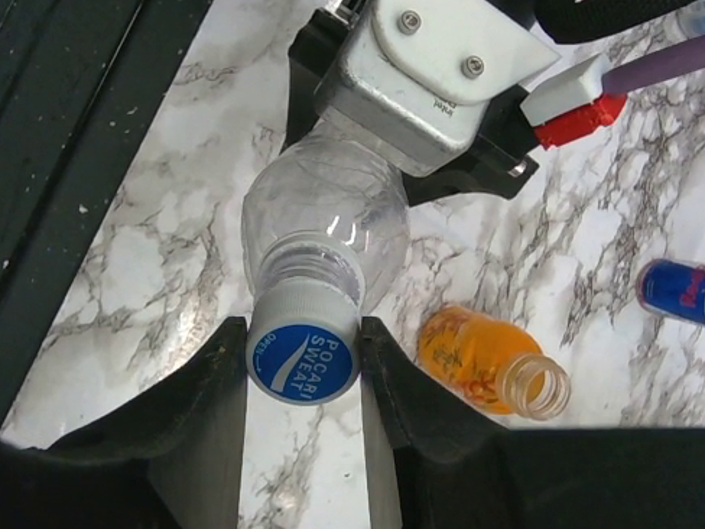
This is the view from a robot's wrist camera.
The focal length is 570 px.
Question: Tell me the distance from the viewpoint to the surface at (202, 370).
A: 0.10 metres
B: 0.22 metres
Answer: A: 0.10 metres

Question: between the surface at (421, 129) and the surface at (18, 125) which is further from camera
A: the surface at (18, 125)
B: the surface at (421, 129)
Answer: A: the surface at (18, 125)

Question: Which is nearer in depth, the surface at (231, 512) or the surface at (354, 325)?
A: the surface at (354, 325)
B: the surface at (231, 512)
Answer: B: the surface at (231, 512)

Question: how far is it the surface at (480, 379) to the surface at (202, 370)
A: 0.60 metres
B: 0.30 metres
Answer: B: 0.30 metres

Question: Need depth of the surface at (90, 65) from the camera.
A: 0.16 metres
B: 0.34 metres
Answer: B: 0.34 metres

Question: Give me the range from the camera to the surface at (480, 379).
A: 0.63 metres
B: 0.37 metres
Answer: B: 0.37 metres

